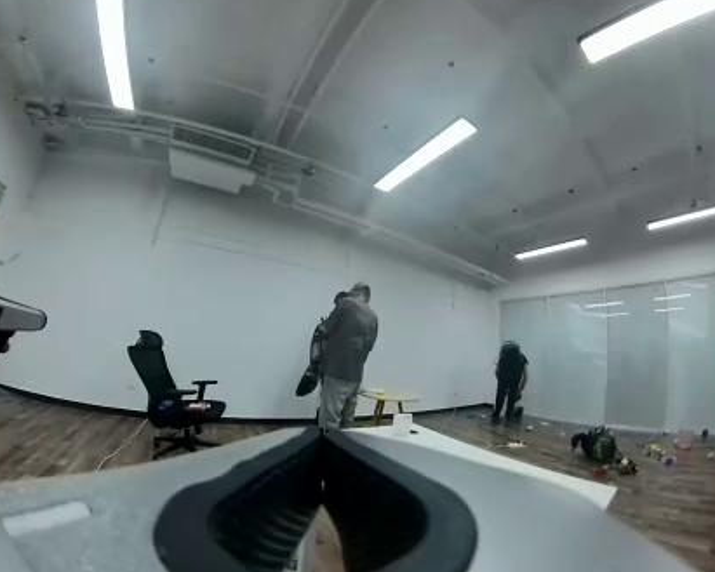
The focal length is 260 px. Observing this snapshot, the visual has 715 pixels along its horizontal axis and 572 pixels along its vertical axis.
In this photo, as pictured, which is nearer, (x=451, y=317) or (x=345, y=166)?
(x=345, y=166)

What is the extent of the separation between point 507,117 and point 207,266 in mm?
3537

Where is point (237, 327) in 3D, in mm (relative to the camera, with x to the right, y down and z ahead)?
(-1323, 452, 2707)

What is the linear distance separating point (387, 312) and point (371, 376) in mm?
934

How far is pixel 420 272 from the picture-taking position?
13.882 feet

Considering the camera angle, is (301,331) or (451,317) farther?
(451,317)

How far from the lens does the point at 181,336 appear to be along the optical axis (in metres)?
2.383

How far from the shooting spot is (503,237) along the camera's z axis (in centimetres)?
473.3

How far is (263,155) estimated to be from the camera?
259.1 cm

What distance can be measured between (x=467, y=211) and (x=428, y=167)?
1.297 metres

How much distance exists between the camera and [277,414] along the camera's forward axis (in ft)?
9.163

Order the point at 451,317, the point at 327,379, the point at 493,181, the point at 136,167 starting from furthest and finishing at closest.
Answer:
the point at 451,317
the point at 493,181
the point at 136,167
the point at 327,379

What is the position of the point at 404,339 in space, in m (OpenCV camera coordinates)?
(0.704, 0.791, 3.874)

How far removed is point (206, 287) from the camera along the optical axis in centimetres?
259.0

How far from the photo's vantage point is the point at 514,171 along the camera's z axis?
10.424 ft

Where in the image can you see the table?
(508,466)

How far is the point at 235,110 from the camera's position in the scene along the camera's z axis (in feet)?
7.333

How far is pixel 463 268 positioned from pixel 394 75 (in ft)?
9.856
